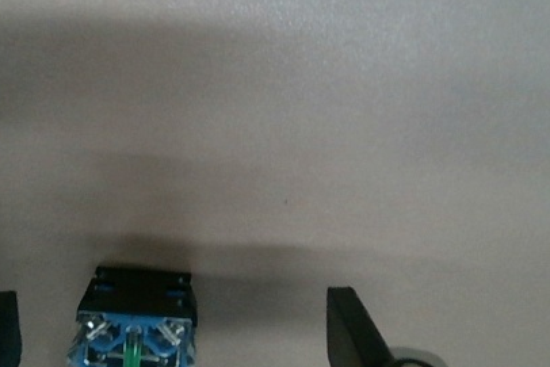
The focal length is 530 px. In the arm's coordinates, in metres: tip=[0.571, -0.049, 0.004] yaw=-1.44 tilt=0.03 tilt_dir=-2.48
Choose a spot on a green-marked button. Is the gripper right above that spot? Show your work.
Green-marked button: pixel (130, 355)
Spot straight below the gripper: (173, 298)
Offset right in the picture ≈ -0.012 m
Offset up in the picture ≈ -0.012 m
Picture right, in the arm's axes = (cos(yaw), sin(yaw)) = (cos(-1.44), sin(-1.44)) = (0.130, -0.991)
Picture up, in the arm's axes = (-sin(yaw), cos(yaw)) = (0.991, 0.130)
Move = offset right × picture right + offset up × picture up = -0.012 × (0.130, -0.991) + (-0.012) × (0.991, 0.130) = (-0.013, 0.010) m
New position = tip + move = (0.571, -0.049) + (-0.013, 0.010) = (0.558, -0.039) m
Length of the move = √((-0.013)² + 0.010²) = 0.016 m
Lined up (within 0.02 m)? 0.016 < 0.02, so yes
